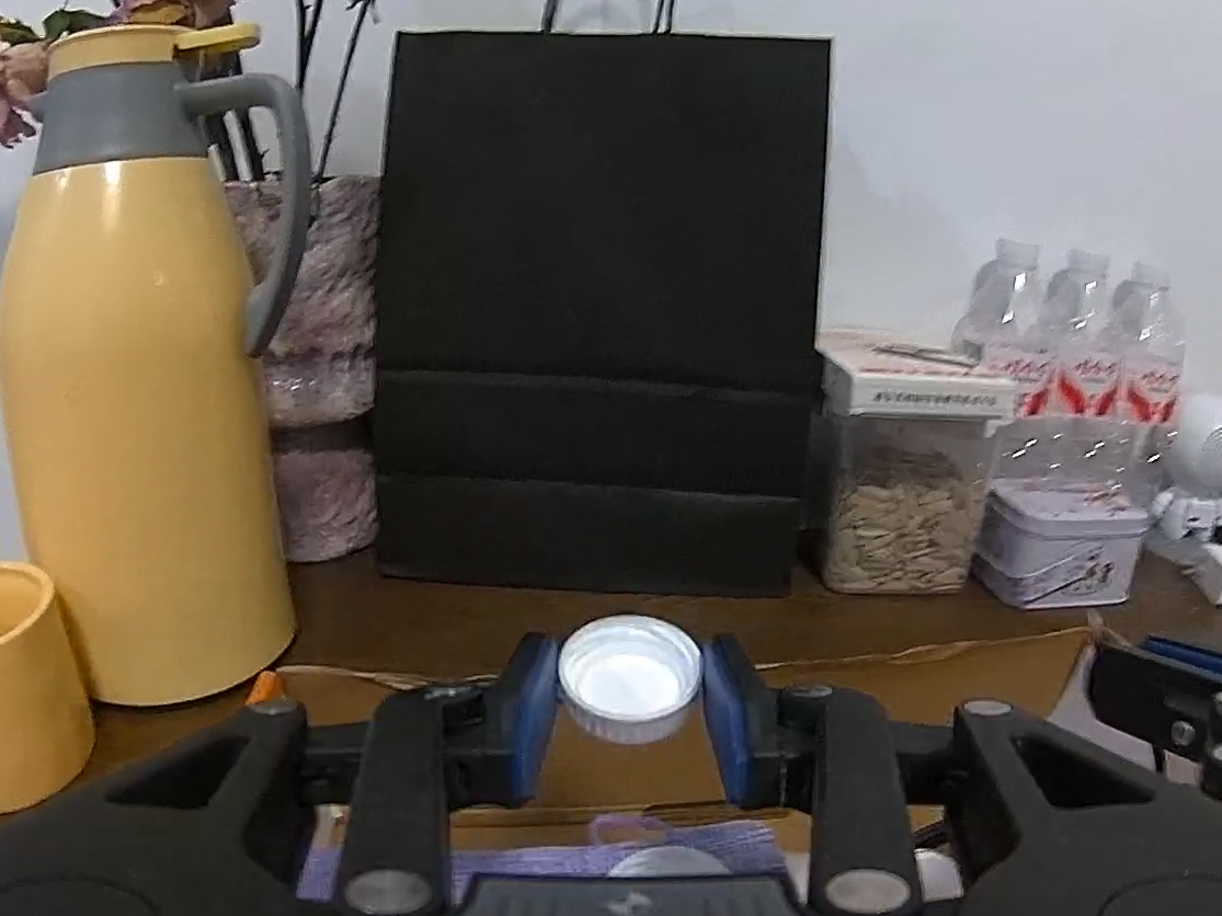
Question: Please report the distance between the lens and the seed jar. In centimetres, please. Return JSON.
Answer: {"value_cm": 46.5}

Question: More than 56 cm wide: is that true of the black paper bag? Return JSON.
Answer: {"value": false}

Question: what depth is the black paper bag at
In centimetres, please. Return JSON.
Answer: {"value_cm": 44.9}

Question: How far is the yellow thermos at (136, 382) away from the seed jar at (903, 481)? In centimetres, please. Return JSON.
Answer: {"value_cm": 40.9}

Question: Which of the white bottle cap and the tin is at the front, depth-wise? Return JSON.
Answer: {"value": "white bottle cap"}

